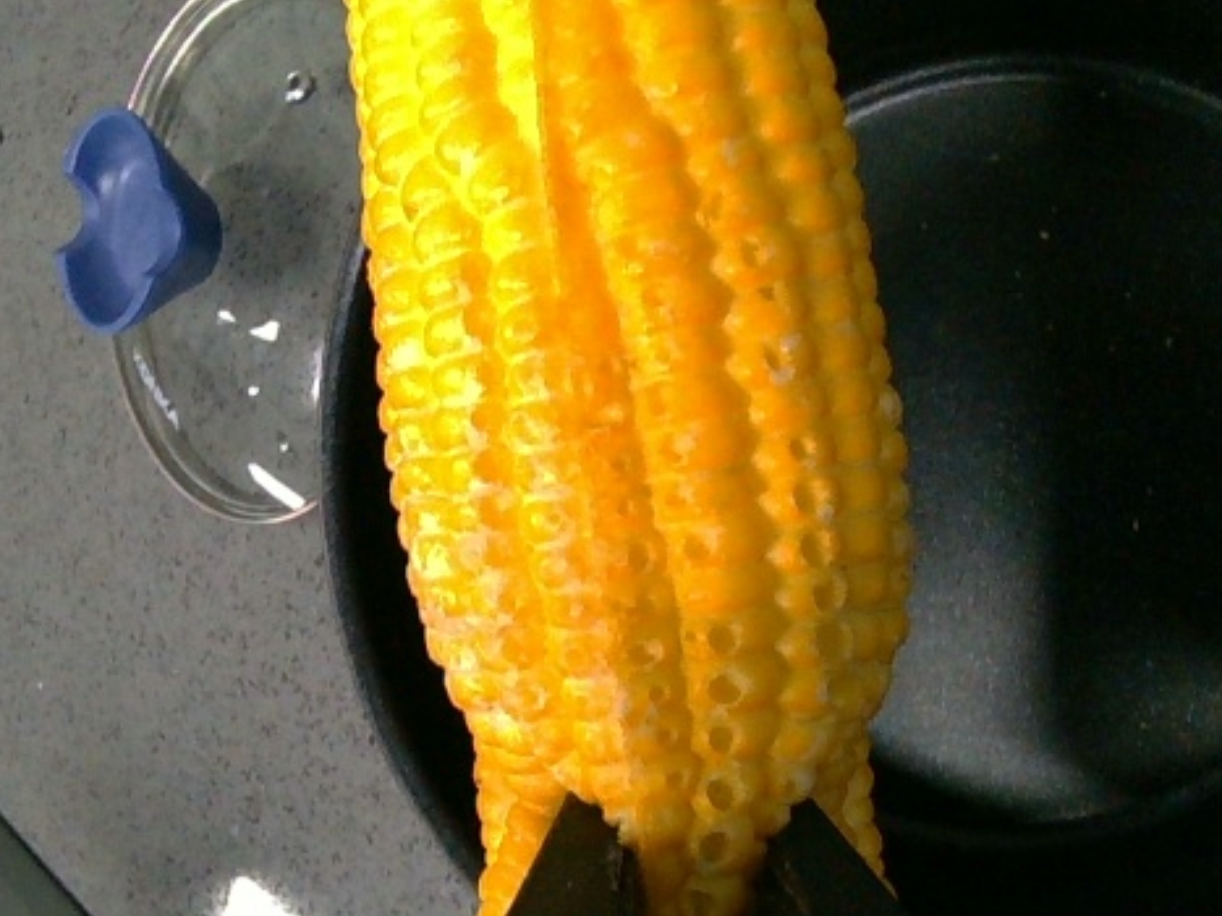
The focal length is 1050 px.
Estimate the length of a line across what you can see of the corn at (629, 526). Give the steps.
True size ~ 4.5 cm
Edge pixels: (403, 548), (905, 500)
Size in the image = sqrt((905 - 403)**2 + (548 - 500)**2) = 504 px
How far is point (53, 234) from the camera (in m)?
0.406
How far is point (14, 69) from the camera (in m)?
0.414
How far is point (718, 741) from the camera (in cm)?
8.3
